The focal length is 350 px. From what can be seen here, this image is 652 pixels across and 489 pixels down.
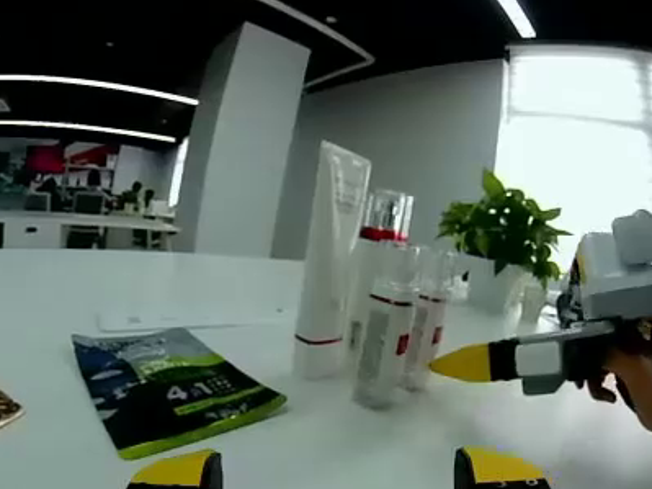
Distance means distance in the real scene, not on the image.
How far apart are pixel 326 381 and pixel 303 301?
0.070 metres

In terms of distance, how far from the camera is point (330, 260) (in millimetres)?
263

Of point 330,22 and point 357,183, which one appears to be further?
point 330,22

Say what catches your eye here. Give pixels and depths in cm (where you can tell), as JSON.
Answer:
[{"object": "white table", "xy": [36, 308], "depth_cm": 28.0}, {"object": "potted plant", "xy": [505, 234], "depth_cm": 81.1}, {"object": "red band", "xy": [383, 233]}, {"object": "tall white tube", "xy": [330, 267], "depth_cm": 26.4}, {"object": "green sachet", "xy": [175, 393], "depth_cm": 19.6}]

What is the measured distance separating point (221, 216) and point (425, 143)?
1.634 m

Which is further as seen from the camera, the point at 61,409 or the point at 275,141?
the point at 275,141

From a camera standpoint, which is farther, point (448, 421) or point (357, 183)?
point (357, 183)

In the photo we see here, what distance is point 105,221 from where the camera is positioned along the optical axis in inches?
79.73

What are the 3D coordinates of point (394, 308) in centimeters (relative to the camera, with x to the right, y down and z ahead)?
(4.6, 4.2, 22.3)

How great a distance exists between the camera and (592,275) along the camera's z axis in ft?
0.574

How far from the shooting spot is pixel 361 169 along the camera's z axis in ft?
0.915

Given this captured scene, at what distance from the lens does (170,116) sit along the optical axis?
435.8 centimetres

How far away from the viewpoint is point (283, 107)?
2.719 m

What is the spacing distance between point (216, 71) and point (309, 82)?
101.2 centimetres

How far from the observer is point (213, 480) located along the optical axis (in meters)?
0.082

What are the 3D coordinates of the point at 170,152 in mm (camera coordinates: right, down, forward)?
(-2271, -1412, 4649)

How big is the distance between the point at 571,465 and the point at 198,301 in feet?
1.496

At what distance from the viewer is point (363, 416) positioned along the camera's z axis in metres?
0.221
